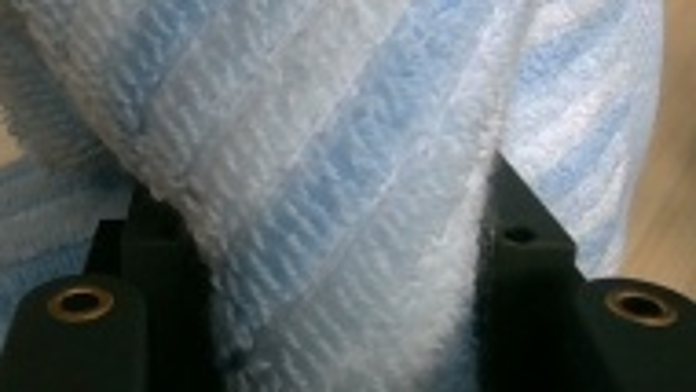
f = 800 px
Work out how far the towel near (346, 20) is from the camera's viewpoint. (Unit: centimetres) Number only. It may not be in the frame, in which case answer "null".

7.3

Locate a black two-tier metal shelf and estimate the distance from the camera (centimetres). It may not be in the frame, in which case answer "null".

null

